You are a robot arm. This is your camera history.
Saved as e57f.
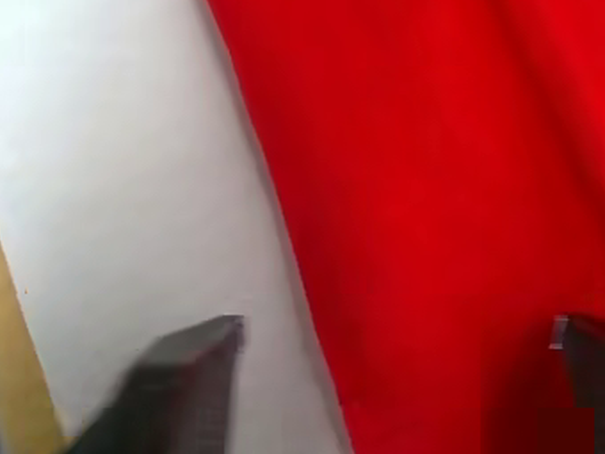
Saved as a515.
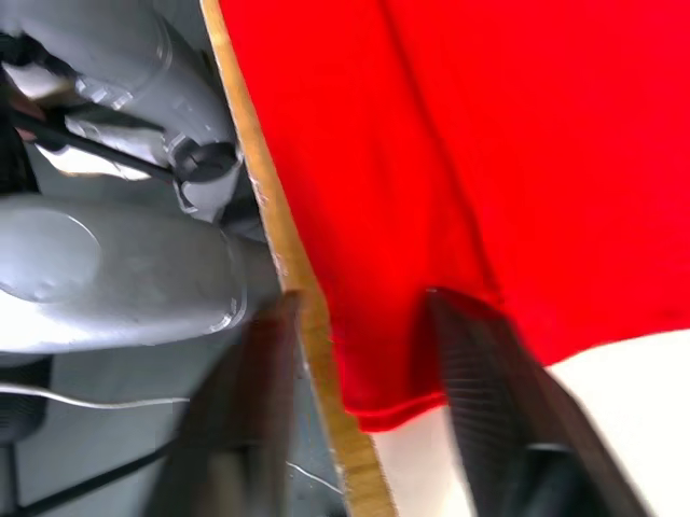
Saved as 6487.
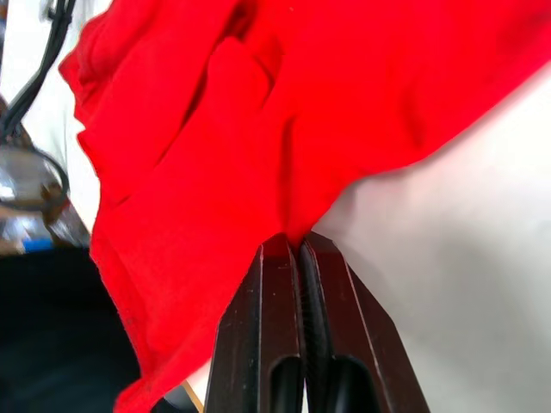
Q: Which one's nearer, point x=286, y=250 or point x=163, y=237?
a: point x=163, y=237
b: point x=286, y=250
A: b: point x=286, y=250
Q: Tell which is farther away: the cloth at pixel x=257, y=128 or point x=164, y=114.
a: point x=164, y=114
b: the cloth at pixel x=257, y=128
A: a: point x=164, y=114
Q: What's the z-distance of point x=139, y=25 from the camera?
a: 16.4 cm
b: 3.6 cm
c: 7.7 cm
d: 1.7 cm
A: a: 16.4 cm
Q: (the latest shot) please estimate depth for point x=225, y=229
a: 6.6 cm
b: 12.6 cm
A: b: 12.6 cm
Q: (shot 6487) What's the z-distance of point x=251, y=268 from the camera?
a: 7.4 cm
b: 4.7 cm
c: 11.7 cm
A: a: 7.4 cm
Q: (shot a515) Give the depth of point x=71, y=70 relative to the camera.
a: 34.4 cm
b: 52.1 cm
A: a: 34.4 cm
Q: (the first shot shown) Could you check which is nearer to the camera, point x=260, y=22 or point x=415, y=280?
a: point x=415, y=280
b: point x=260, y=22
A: a: point x=415, y=280
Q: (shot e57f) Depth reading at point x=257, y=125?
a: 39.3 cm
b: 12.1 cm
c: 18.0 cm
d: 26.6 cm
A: b: 12.1 cm
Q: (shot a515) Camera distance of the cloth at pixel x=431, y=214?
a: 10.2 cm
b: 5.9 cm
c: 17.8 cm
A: a: 10.2 cm
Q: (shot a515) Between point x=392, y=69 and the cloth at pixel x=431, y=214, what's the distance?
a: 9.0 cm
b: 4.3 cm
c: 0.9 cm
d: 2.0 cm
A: b: 4.3 cm
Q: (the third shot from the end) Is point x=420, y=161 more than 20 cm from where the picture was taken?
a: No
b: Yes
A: a: No
